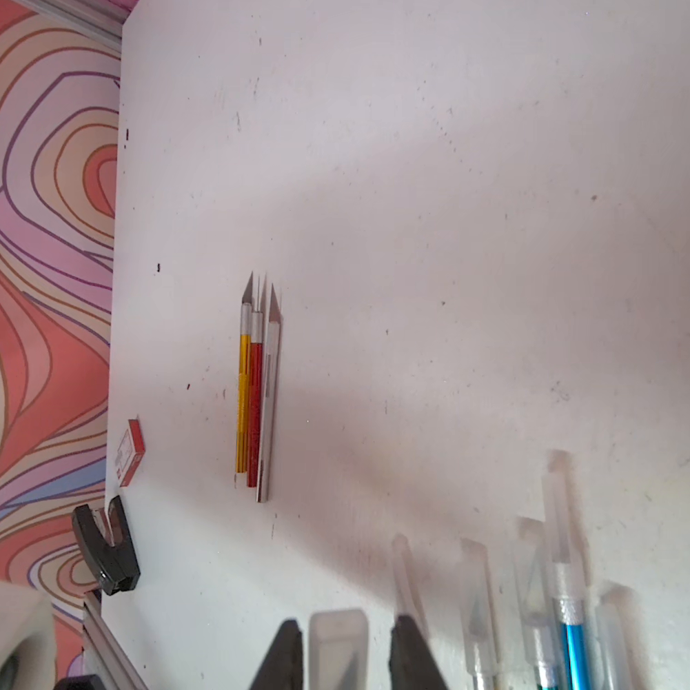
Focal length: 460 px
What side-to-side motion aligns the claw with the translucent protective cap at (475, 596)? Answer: Right: 0.053 metres
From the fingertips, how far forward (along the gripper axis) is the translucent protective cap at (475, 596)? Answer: 0.078 metres
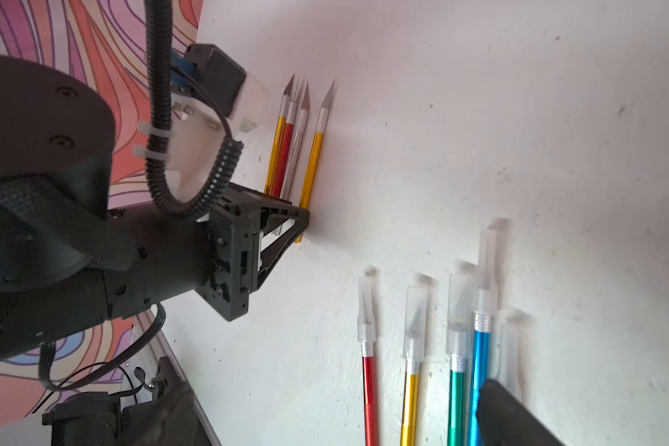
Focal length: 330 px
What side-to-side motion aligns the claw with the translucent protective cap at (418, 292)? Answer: Right: 0.046 metres
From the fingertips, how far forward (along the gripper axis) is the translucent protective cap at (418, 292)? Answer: 0.095 metres
